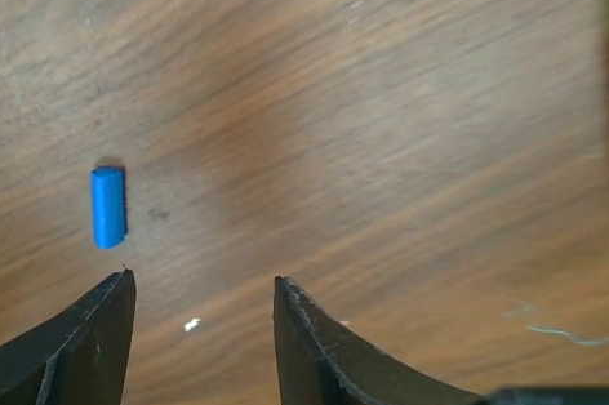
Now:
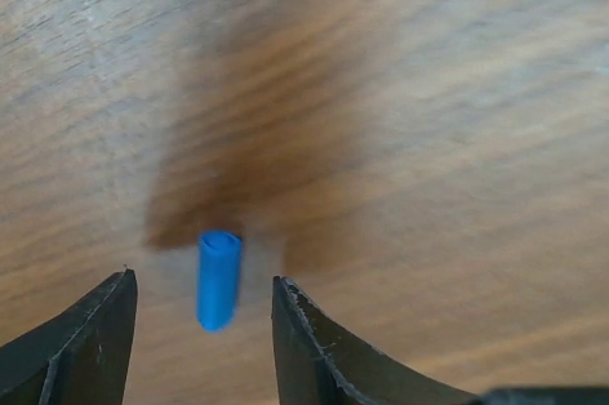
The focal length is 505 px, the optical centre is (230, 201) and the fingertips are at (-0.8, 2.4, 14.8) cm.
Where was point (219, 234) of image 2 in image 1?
[107, 168]
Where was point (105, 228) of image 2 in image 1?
[17, 173]
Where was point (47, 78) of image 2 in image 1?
out of view
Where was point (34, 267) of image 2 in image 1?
out of view
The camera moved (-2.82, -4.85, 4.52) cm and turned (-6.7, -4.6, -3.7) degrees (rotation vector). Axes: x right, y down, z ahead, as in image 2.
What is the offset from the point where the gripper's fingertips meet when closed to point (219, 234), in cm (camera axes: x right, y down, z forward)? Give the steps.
In image 1: (107, 168)
Lens distortion: small
Corrected for the turn = (107, 168) rotated by (6.7, 4.6, 3.7) degrees = (152, 102)
Parallax in y = 102 - 234 = -132 px
Pixels from centre = 102 - 201 = -99 px
Depth = (focal length · move down - pixels from centre · move ahead) / parallax = (505 · (-4.85) - (-99) · 4.52) / (-132) = (-2449.25 - (-447.48)) / (-132) = -2001.77 / (-132) = 15.2 cm
Right of the camera = (x - centre x) · depth / focal length = (219 - 230) · 15.2 / 505 = -0.3 cm
Down from the camera = (y - centre y) · depth / focal length = (234 - 201) · 15.2 / 505 = 1.0 cm
Offset = (right, down, depth) - fingertips = (-0.3, 1.0, 15.2) - (-0.8, 2.4, 14.8) = (0.5, -1.4, 0.4) cm
Is that point where the fingertips would close? maybe
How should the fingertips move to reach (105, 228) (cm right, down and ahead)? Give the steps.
In image 1: (17, 173)
Lens distortion: small
Corrected for the turn = (17, 173) rotated by (6.7, 4.6, 3.7) degrees = (65, 103)
Parallax in y = 103 - 228 = -125 px
Pixels from centre = 103 - 201 = -98 px
Depth = (focal length · move down - pixels from centre · move ahead) / parallax = (505 · (-4.85) - (-98) · 4.52) / (-125) = (-2449.25 - (-442.96)) / (-125) = -2006.29 / (-125) = 16.1 cm
Right of the camera = (x - centre x) · depth / focal length = (105 - 230) · 16.1 / 505 = -4.0 cm
Down from the camera = (y - centre y) · depth / focal length = (228 - 201) · 16.1 / 505 = 0.9 cm
Offset = (right, down, depth) - fingertips = (-4.0, 0.9, 16.1) - (-0.8, 2.4, 14.8) = (-3.2, -1.5, 1.3) cm
Is that point where the fingertips would close? no
